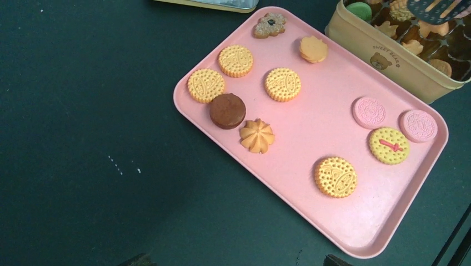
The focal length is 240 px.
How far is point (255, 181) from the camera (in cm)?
28.5
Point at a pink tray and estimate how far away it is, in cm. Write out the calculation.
Location: (317, 132)
Edge pixels: (224, 41), (412, 200)
Span in pixels = √((412 − 224)² + (200 − 41)²) = 246 px
True span ≈ 30.6 cm
Distance from the camera = focal length × true span / span in pixels = 240 × 30.6 / 246 = 29.9 cm
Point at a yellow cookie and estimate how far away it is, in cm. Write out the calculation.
Location: (390, 149)
Edge pixels: (374, 130), (403, 159)
Span in pixels = √((403 − 374)² + (159 − 130)²) = 41 px
True span ≈ 4.8 cm
Distance from the camera = focal length × true span / span in pixels = 240 × 4.8 / 41 = 28.1 cm
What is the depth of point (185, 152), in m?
0.29
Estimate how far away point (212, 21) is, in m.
0.36
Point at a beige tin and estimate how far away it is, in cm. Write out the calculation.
Location: (378, 50)
Edge pixels: (330, 22), (453, 89)
Span in pixels = √((453 − 330)² + (89 − 22)²) = 140 px
True span ≈ 17.0 cm
Distance from the camera = focal length × true span / span in pixels = 240 × 17.0 / 140 = 29.1 cm
